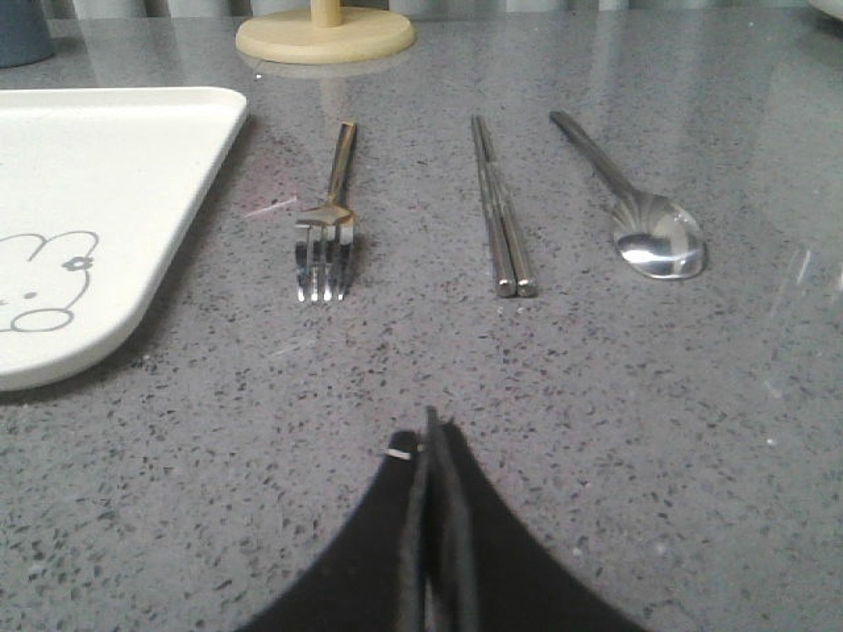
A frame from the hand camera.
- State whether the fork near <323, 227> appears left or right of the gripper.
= left
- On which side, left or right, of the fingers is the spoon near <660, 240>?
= right
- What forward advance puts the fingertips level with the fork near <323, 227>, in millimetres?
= 159
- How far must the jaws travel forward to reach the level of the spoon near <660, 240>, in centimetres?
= 16.6
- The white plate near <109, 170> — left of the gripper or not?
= yes
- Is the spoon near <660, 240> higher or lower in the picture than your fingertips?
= higher
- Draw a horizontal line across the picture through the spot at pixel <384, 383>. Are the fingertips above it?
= no
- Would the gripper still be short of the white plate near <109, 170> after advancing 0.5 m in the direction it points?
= no
